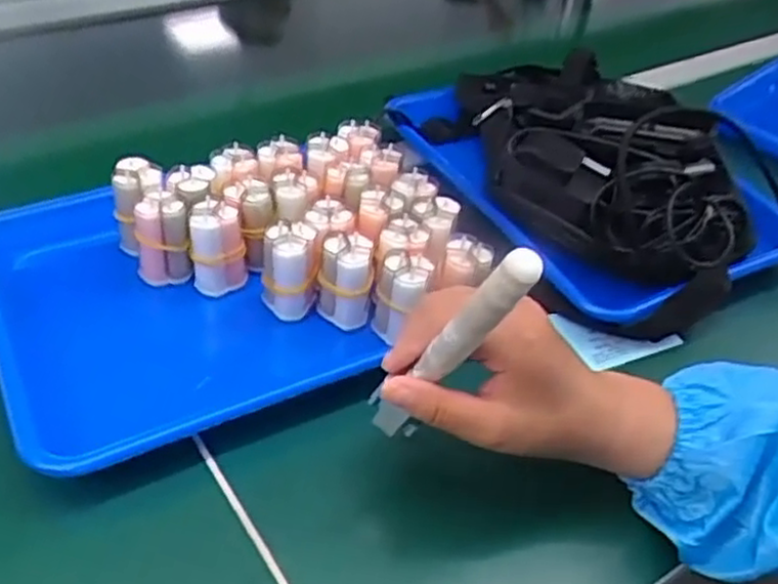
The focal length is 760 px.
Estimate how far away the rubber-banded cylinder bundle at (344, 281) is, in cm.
51.7
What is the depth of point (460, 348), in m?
0.36
